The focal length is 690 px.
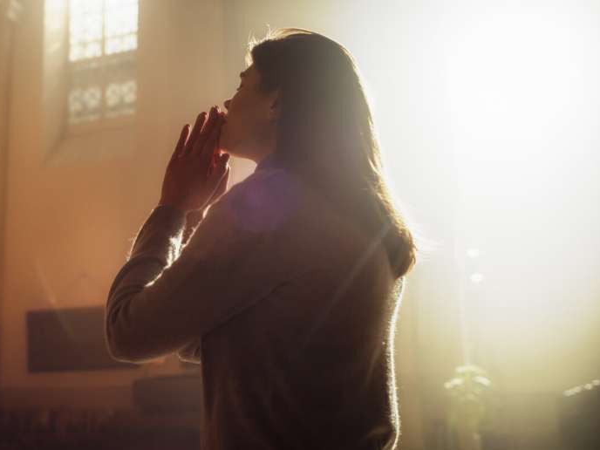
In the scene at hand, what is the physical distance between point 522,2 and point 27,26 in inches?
265

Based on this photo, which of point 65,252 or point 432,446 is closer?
point 432,446

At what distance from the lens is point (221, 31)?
8763 millimetres

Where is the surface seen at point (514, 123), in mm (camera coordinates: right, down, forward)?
(2418, -1143, 7820)

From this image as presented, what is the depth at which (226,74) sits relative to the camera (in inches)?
339

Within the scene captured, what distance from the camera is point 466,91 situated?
7994 millimetres

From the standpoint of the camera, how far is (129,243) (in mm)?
8762

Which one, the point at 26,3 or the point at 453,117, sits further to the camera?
the point at 26,3

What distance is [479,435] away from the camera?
5.87m

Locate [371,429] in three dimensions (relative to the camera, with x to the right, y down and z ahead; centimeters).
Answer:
(11, 30, 101)

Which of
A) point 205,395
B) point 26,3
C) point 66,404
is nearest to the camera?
point 205,395

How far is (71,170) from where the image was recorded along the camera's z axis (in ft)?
30.3

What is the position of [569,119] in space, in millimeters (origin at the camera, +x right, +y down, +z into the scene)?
(2986, -1167, 7726)

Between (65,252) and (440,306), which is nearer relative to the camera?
(440,306)

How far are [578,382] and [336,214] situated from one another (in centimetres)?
712

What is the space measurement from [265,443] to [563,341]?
23.5 feet

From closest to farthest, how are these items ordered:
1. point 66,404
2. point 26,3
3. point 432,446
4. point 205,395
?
point 205,395 → point 432,446 → point 66,404 → point 26,3

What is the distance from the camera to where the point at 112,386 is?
832 cm

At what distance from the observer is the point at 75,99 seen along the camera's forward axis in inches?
391

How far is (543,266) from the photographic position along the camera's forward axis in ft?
25.0

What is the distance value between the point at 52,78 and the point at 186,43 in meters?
2.34

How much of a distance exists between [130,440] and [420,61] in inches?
211

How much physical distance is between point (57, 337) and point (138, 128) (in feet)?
9.23
